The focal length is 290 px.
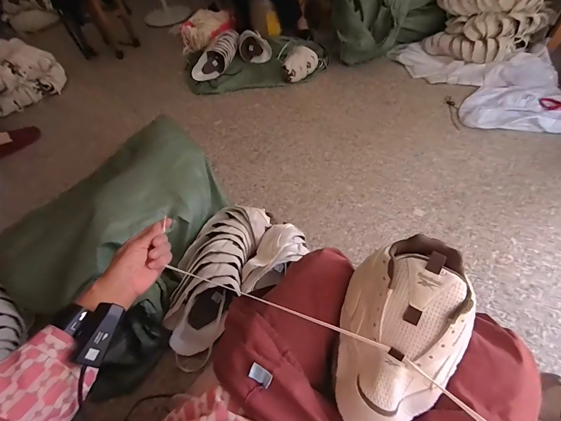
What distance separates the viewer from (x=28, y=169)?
3.824 feet

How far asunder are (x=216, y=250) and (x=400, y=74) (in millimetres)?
1355

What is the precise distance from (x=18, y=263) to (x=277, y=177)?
2.744 ft

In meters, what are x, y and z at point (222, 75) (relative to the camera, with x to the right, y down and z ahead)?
(-0.326, -0.757, 1.617)

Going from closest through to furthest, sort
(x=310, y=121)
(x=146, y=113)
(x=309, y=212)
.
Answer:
(x=309, y=212), (x=310, y=121), (x=146, y=113)

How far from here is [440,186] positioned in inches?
42.23

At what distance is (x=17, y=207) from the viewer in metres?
1.130

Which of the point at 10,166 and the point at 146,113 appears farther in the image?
the point at 146,113

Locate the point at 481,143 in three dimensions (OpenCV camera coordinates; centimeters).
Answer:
(81.3, -27.1, 117.3)

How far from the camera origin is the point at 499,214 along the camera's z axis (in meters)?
0.978

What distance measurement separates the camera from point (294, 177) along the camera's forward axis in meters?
1.144

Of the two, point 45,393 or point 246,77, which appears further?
point 246,77

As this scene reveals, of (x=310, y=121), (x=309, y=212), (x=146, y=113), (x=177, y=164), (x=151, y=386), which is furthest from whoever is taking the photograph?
(x=146, y=113)

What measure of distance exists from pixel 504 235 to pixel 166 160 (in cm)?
111.0

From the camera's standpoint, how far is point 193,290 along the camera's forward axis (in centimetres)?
76.4

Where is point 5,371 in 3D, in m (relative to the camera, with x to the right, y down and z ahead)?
(-0.291, 0.170, 0.304)

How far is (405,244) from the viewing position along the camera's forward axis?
1.259ft

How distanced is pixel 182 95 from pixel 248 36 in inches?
21.18

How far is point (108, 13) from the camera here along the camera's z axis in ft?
5.703

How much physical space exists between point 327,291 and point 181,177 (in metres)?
0.681

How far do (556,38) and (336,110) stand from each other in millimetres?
1089

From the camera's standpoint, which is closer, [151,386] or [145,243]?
[145,243]

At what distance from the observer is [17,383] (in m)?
0.302
